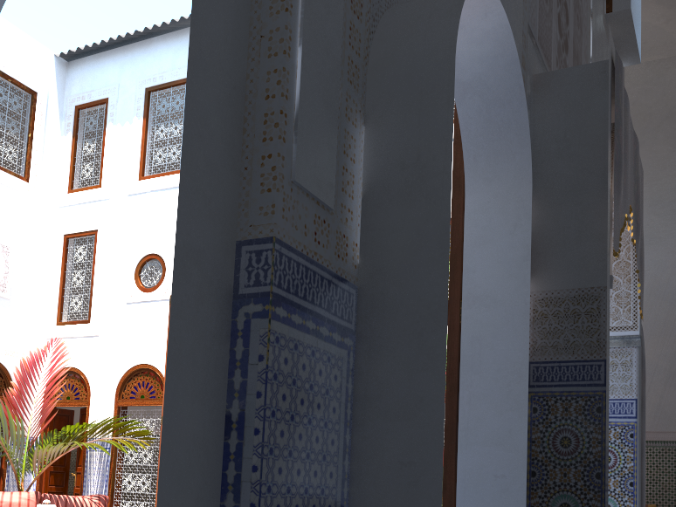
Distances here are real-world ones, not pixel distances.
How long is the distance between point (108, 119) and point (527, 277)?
7056 millimetres

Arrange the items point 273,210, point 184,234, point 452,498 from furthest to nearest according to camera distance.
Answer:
point 452,498 → point 273,210 → point 184,234

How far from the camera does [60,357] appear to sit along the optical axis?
679 cm

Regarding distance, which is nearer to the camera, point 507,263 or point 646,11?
point 507,263

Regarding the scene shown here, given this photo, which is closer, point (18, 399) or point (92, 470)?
point (18, 399)

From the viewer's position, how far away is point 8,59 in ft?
26.6

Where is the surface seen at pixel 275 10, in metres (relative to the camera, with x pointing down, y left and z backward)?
(-0.38, 0.10, -1.34)

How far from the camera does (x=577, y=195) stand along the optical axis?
2.86 meters

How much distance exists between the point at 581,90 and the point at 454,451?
1497mm

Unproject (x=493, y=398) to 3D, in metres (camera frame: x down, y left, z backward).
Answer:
(0.37, -0.40, -1.94)

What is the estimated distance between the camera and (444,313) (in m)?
1.38

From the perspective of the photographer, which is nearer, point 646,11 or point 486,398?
point 486,398

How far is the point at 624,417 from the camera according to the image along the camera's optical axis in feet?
11.6

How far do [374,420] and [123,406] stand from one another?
6314 millimetres

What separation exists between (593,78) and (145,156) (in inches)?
228

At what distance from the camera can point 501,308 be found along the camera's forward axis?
201cm

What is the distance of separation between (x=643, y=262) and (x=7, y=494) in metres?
5.05

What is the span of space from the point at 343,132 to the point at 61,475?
7.22 meters

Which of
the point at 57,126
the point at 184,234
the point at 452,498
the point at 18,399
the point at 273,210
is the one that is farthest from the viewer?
the point at 57,126

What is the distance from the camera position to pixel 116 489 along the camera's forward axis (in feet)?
23.1

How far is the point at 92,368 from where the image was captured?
7.49 m

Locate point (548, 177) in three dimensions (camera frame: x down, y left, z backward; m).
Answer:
(-0.27, -0.77, -2.93)

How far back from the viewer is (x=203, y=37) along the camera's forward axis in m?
1.23
